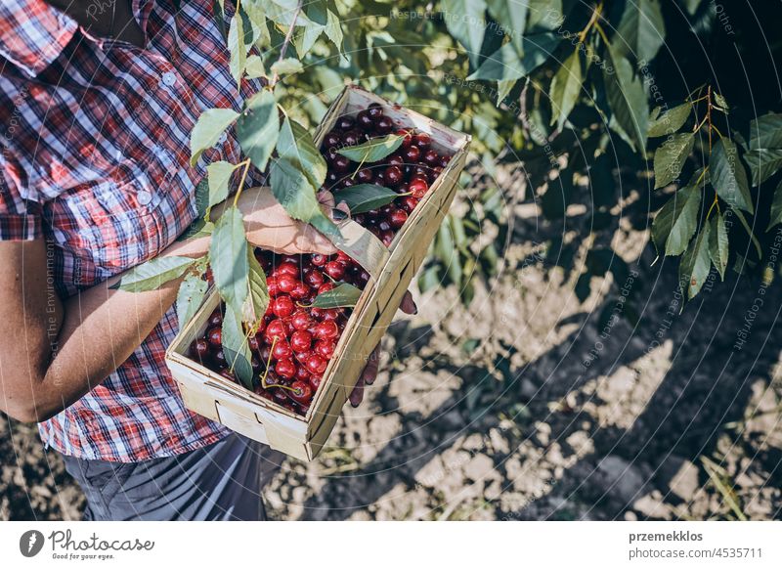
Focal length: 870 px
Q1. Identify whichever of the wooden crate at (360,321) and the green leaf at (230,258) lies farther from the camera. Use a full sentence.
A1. Of the wooden crate at (360,321) and the green leaf at (230,258), the more remote from the camera is the wooden crate.

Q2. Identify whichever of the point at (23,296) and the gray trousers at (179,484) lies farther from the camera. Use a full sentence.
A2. Of the point at (23,296) and the gray trousers at (179,484), the more remote from the camera is the gray trousers at (179,484).

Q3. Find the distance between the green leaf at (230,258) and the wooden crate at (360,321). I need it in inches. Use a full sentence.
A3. The distance separating the green leaf at (230,258) and the wooden crate at (360,321) is roughly 7.3 in.

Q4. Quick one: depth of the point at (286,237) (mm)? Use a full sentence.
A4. Seen from the camera, the point at (286,237) lies at a depth of 944 mm.

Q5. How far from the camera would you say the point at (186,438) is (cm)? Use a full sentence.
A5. Measured from the camera, the point at (186,438) is 108.8 cm away.

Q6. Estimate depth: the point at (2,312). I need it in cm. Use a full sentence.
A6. The range from the camera to the point at (2,312) is 84.4 cm.

